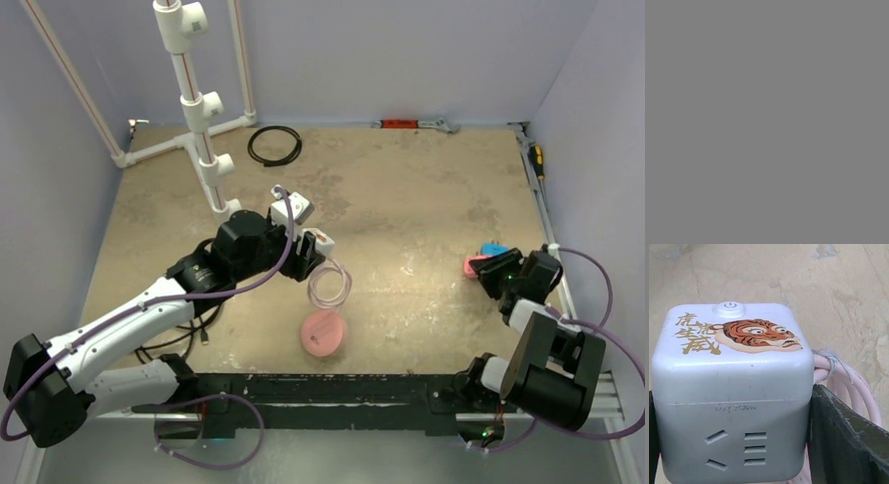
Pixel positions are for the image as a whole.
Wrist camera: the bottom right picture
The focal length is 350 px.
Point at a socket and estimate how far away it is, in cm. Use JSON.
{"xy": [733, 371], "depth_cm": 11.3}
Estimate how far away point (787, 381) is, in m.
0.116
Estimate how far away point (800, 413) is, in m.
0.122
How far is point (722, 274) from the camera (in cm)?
37.7
